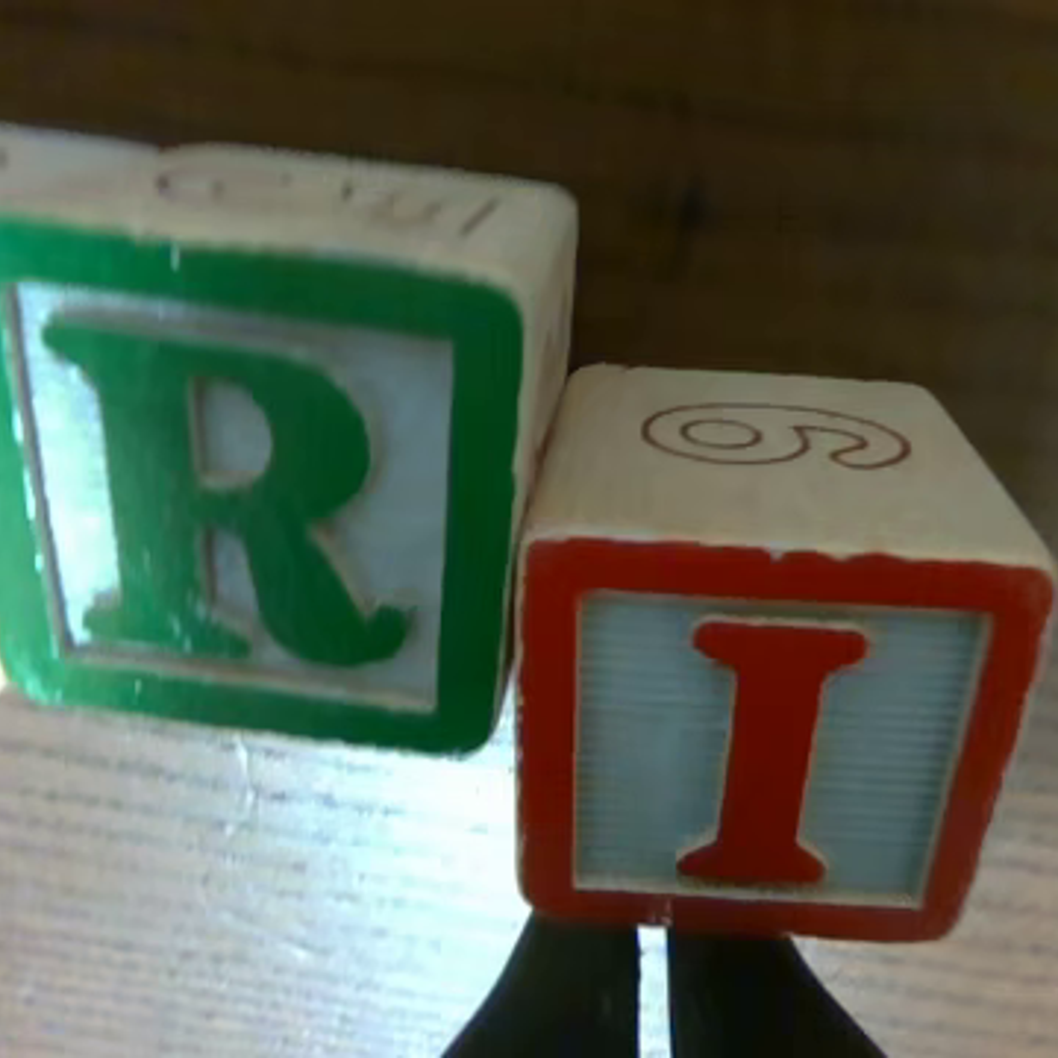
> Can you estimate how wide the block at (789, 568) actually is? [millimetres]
It's about 29 mm across.
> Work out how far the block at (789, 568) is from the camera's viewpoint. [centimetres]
5.1 cm.
